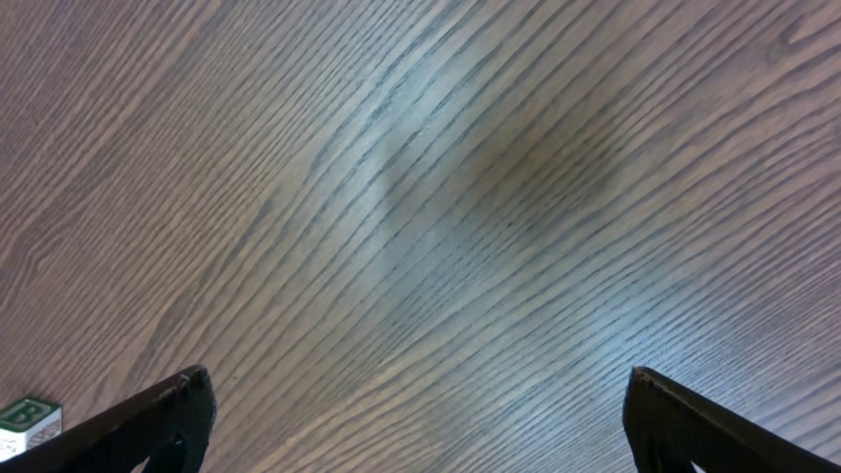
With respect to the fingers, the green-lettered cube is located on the left.
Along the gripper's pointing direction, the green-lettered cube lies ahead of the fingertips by 14.4 cm.
